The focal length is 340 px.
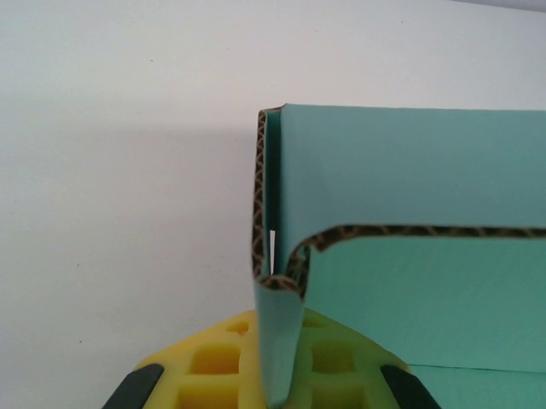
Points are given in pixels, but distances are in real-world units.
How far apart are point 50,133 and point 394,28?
16.57 inches

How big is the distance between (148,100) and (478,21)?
0.51 m

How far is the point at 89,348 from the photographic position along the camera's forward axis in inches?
7.52

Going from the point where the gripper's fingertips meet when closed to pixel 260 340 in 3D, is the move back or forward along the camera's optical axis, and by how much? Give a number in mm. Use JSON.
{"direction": "back", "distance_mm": 21}

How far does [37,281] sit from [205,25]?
29.2 centimetres

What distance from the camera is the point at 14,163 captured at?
9.25 inches

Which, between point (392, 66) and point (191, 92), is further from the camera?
point (392, 66)

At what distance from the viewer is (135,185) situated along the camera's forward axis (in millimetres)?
247

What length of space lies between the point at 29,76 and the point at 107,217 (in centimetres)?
15.0

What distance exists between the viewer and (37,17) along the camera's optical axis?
12.09 inches

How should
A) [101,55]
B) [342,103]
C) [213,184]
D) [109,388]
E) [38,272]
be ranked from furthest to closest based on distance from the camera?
[342,103], [101,55], [213,184], [38,272], [109,388]

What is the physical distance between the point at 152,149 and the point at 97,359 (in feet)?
0.50

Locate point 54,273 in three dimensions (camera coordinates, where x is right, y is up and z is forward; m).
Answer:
(-0.134, -0.043, 0.206)

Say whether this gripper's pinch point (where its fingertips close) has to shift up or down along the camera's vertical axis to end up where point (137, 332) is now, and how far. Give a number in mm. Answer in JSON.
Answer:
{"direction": "down", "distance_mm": 43}

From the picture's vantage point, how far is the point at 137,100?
286 millimetres

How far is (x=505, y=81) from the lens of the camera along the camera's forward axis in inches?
17.22

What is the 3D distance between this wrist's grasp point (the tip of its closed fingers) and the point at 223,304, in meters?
0.14

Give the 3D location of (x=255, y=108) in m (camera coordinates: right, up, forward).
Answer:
(-0.014, 0.089, 0.312)

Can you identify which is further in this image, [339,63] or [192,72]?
[339,63]

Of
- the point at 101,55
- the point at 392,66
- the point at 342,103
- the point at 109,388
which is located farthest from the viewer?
the point at 392,66

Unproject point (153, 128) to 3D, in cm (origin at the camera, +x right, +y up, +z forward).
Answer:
(-9.6, 6.3, 27.6)

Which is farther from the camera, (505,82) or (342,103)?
(505,82)

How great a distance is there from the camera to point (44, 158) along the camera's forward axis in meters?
0.24

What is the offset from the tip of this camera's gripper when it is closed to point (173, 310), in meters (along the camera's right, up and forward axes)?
(-0.063, -0.033, 0.118)

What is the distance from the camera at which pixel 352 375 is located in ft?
0.20

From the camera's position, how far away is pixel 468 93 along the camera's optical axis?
40.5 centimetres

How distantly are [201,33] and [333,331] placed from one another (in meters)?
0.35
